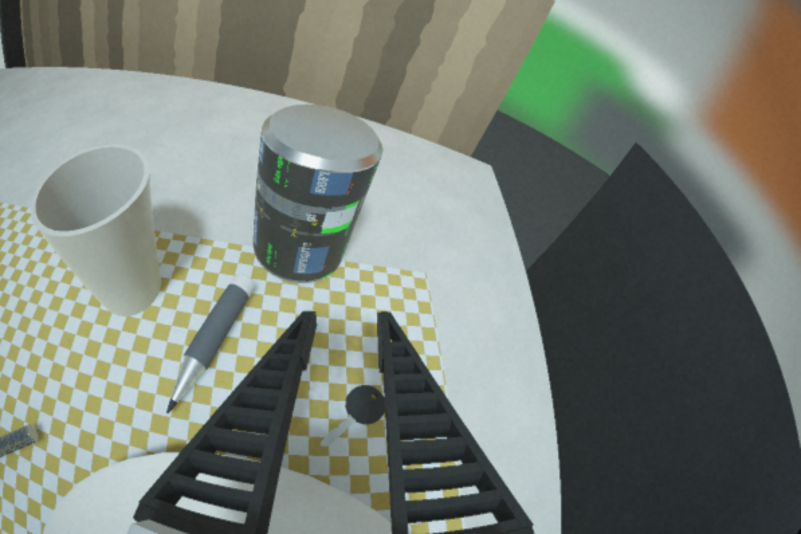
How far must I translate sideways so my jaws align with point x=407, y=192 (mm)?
right by 55 millimeters
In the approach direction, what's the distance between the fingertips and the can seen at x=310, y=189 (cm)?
3.2 centimeters
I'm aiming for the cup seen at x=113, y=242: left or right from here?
left
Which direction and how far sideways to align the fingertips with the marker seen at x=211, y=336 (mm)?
left by 83 millimeters
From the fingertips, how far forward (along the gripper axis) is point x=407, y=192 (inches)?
8.7 inches
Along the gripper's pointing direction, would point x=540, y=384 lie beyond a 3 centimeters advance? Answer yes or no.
yes
